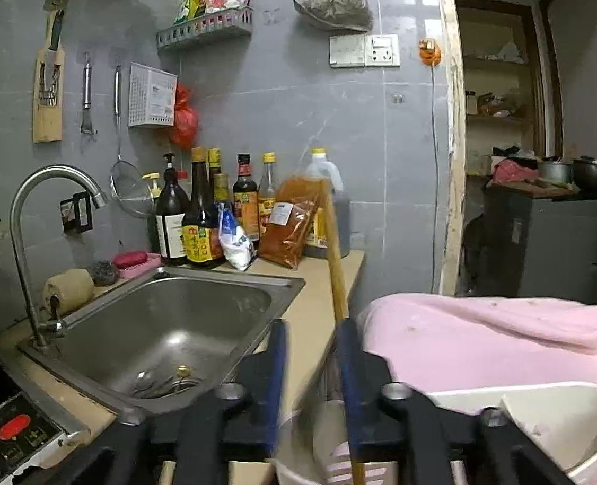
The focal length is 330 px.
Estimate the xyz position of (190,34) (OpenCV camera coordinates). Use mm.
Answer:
(-285, -537, 684)

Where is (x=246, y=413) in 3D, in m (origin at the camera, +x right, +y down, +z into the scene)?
(-0.013, 0.043, 0.073)

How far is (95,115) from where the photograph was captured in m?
0.576

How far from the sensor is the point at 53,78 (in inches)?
17.18

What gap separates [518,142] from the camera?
1656 mm

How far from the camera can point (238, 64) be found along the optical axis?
77.5 cm

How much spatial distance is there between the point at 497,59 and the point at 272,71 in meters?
1.658

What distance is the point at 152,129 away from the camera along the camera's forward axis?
0.762m

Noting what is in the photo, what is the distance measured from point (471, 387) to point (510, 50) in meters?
2.141

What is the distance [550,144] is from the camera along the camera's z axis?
57.22 inches

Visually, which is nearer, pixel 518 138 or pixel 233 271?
pixel 233 271

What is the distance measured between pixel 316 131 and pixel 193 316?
1.705 feet

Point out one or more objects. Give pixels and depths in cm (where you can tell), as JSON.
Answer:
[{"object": "steel sink", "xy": [159, 333], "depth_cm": 63.9}, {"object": "wooden-handled utensil", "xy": [339, 280]}, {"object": "tap", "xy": [17, 232]}, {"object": "doorway", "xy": [535, 126], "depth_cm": 150.8}, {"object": "white slotted utensil holder", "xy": [567, 390], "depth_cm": 11.9}]

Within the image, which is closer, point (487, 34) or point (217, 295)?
point (217, 295)

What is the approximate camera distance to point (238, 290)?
0.622 metres

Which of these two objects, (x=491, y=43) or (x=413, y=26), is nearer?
(x=413, y=26)

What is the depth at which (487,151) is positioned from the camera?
1.741m

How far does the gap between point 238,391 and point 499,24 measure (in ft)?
7.944
